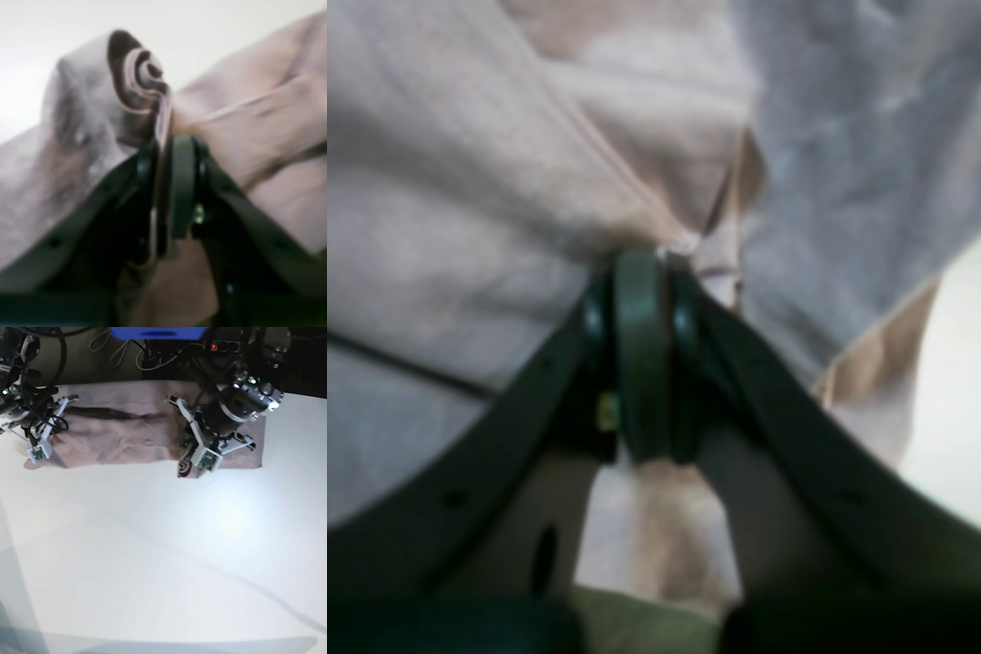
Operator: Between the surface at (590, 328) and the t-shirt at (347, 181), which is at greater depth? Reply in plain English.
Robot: Between the surface at (590, 328) and the t-shirt at (347, 181), the one lying at greater depth is the t-shirt at (347, 181).
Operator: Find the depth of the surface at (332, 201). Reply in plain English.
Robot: The depth of the surface at (332, 201) is 11 cm.
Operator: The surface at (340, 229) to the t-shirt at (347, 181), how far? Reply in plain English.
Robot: The Euclidean distance from the surface at (340, 229) to the t-shirt at (347, 181) measures 1 cm.
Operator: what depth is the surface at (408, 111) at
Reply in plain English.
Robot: In this image, the depth of the surface at (408, 111) is roughly 11 cm.
